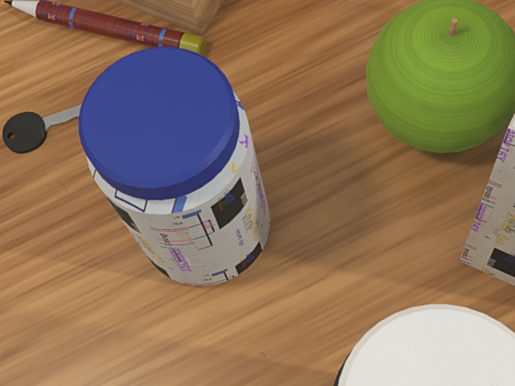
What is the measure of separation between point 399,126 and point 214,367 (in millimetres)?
135

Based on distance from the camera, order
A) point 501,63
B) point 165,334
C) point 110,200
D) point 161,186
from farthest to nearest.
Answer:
point 165,334, point 501,63, point 110,200, point 161,186

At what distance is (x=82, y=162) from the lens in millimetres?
420

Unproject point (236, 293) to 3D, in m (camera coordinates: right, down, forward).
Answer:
(-0.010, 0.047, 0.384)

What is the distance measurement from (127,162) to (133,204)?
2.0 cm

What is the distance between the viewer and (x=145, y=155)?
0.29 metres

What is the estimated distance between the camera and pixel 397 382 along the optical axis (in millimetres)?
218

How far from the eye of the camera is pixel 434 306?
22.6 cm

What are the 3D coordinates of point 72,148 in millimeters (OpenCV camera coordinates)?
(-94, -23, 424)

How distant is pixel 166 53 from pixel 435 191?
156mm

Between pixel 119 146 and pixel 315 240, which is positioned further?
pixel 315 240

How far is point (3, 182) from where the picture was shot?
42.0 centimetres

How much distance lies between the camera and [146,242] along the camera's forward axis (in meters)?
0.34

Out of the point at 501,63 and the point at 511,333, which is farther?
the point at 501,63

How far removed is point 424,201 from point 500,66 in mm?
75

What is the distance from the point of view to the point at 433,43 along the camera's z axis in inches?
13.81

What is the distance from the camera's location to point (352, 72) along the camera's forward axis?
0.42m

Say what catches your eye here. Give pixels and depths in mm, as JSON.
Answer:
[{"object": "marker", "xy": [110, 26], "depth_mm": 439}, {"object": "jar", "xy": [177, 163], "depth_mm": 286}]
